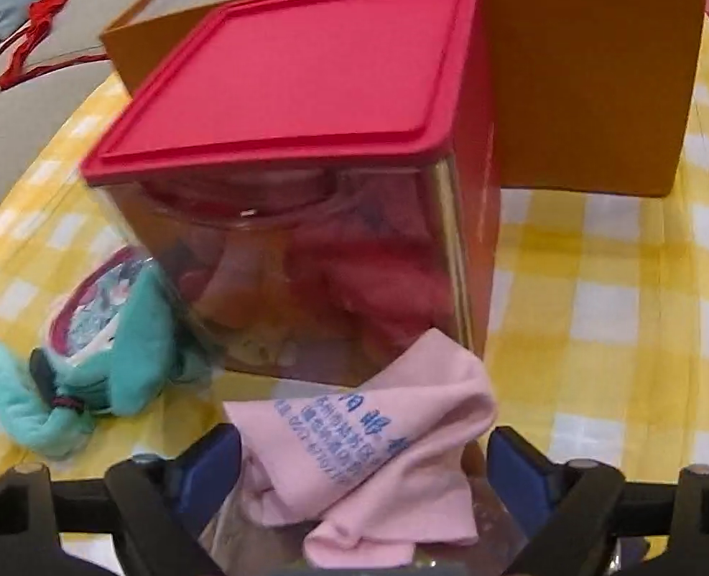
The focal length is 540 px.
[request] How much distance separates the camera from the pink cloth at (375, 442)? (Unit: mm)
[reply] approximately 135 mm
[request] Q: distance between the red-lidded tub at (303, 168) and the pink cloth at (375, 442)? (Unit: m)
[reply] approximately 0.071 m
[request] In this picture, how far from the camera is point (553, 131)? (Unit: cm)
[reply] approximately 22.7 cm
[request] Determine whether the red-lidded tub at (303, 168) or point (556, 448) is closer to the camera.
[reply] the red-lidded tub at (303, 168)
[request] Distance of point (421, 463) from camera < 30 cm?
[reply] yes
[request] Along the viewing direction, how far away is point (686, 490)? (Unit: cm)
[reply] approximately 8.0 cm
